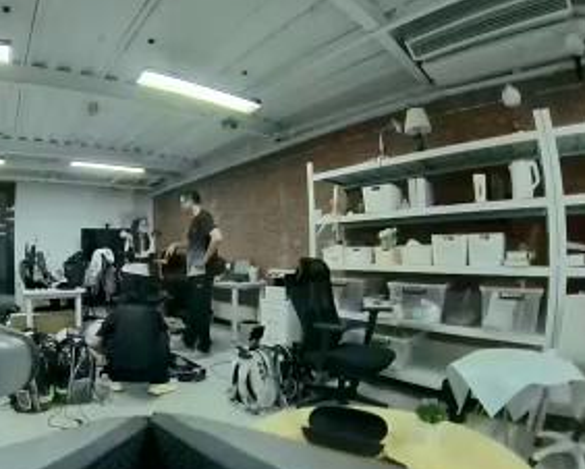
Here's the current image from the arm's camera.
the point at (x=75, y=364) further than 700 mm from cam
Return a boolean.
true
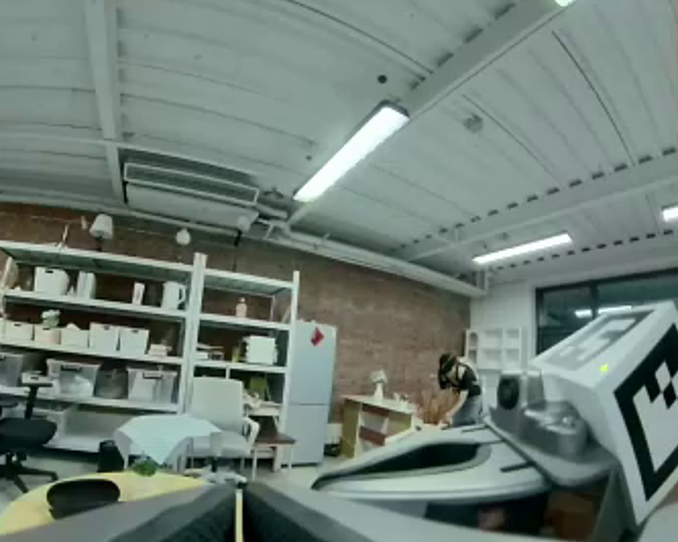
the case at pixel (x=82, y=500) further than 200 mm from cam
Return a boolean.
true
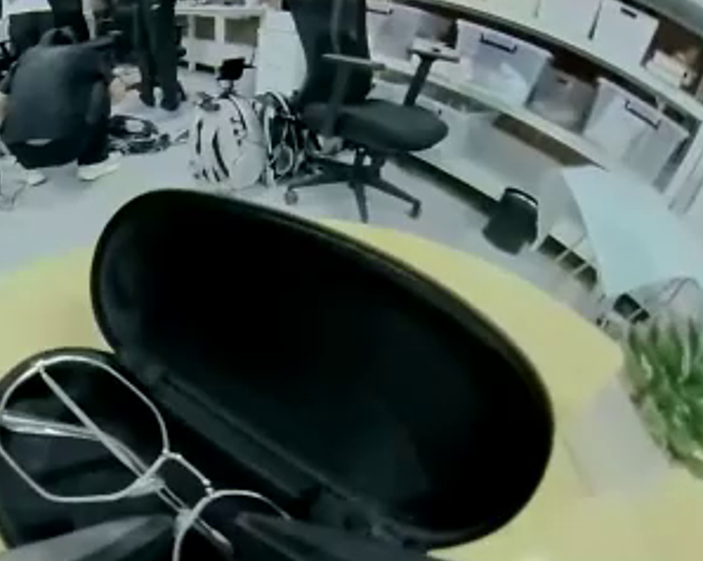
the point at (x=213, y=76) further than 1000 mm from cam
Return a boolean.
true
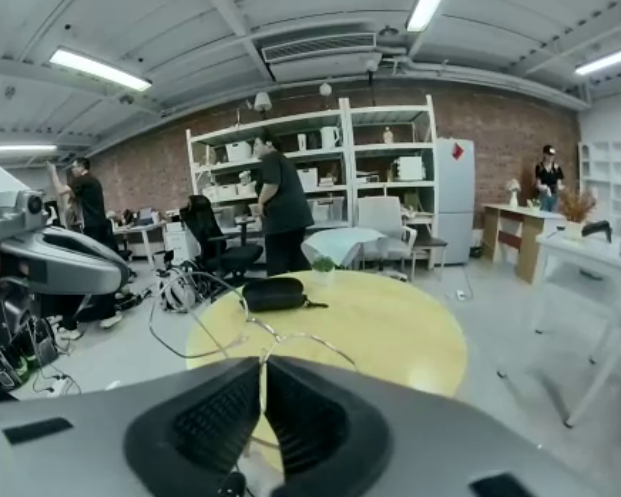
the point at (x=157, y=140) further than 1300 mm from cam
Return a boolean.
true
